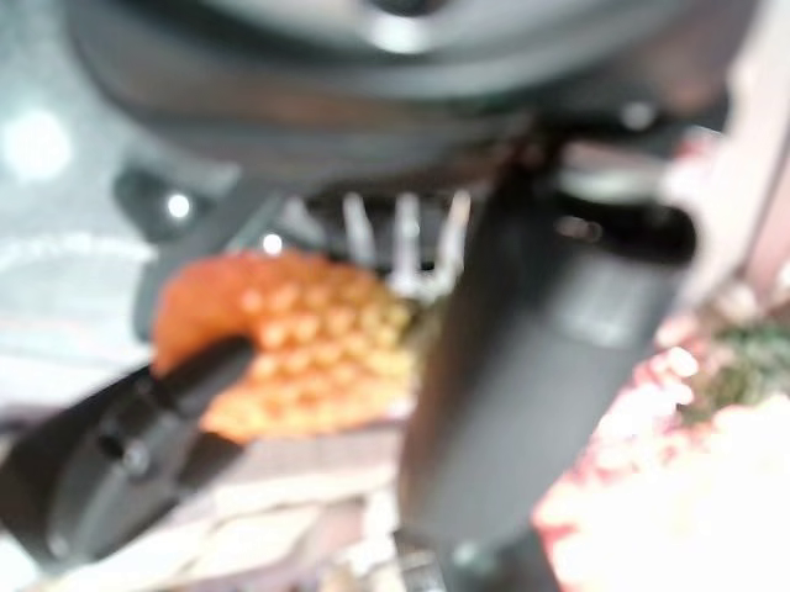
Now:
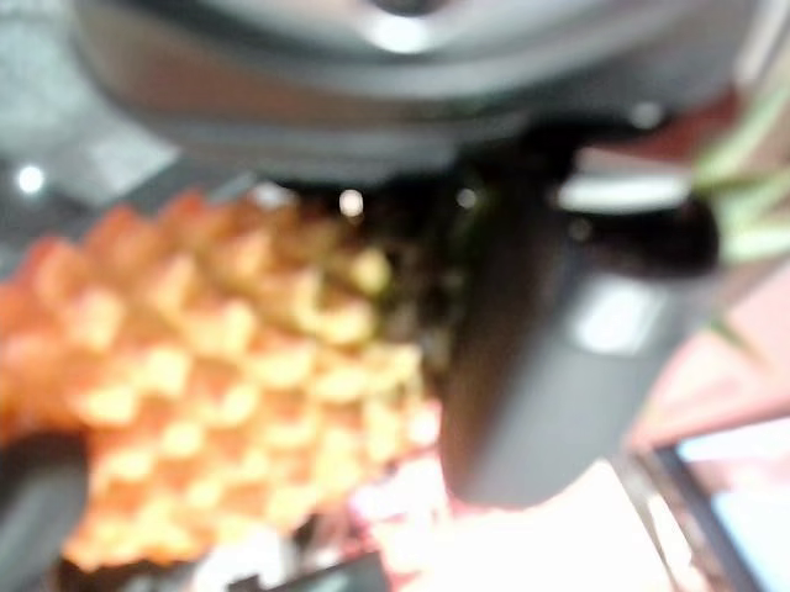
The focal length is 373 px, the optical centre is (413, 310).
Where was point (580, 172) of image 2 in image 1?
moved
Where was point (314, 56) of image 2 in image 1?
on the gripper
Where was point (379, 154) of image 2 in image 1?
on the gripper
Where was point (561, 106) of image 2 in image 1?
on the gripper
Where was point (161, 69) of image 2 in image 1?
on the gripper
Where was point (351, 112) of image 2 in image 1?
on the gripper
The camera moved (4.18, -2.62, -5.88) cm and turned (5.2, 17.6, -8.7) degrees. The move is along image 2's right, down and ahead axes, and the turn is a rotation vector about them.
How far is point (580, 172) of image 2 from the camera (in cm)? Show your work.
Match in image 1: it moved, so can't triangulate
Depth ~ 5.4 cm
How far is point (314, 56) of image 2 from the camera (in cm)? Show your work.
Match in image 1: it moves with the camera, so can't triangulate
Depth ~ 4.8 cm
